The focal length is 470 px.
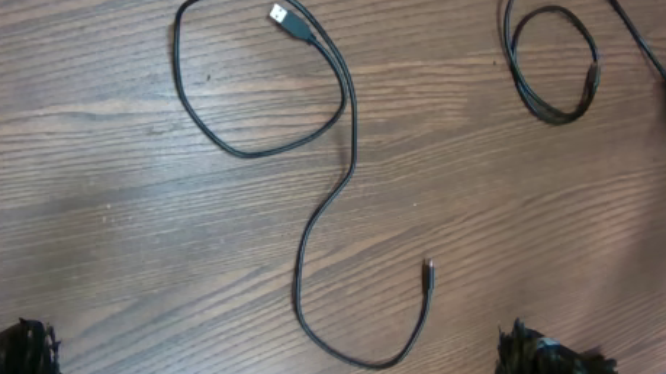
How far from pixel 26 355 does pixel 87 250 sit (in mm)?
311

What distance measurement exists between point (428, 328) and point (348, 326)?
90 mm

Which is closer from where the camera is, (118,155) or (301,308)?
(118,155)

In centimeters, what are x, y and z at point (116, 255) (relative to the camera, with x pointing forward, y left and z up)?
(36.8, 17.7, -5.6)

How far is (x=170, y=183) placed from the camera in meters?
0.385

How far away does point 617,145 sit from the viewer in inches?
23.46

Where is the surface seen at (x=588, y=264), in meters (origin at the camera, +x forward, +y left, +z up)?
(0.580, -0.295, -0.090)

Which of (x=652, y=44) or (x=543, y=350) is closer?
(x=543, y=350)

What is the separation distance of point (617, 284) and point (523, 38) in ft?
1.039

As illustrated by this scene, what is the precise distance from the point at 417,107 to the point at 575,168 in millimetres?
220

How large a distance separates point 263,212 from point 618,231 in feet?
1.453

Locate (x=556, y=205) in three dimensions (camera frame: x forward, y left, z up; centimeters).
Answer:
(55.9, -25.0, -2.0)

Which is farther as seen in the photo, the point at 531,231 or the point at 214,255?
the point at 531,231

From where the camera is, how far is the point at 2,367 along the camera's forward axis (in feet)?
0.243

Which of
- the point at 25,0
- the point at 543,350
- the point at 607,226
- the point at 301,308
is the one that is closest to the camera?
the point at 543,350

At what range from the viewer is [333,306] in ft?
1.473

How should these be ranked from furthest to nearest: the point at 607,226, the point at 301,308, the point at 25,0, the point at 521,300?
1. the point at 607,226
2. the point at 521,300
3. the point at 301,308
4. the point at 25,0

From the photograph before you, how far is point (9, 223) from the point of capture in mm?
335

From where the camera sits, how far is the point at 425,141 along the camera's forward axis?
1.596 feet

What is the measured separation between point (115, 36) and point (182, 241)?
0.177 m

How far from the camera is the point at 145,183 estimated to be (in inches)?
14.83

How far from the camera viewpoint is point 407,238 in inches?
18.90

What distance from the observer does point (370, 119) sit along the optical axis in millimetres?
460
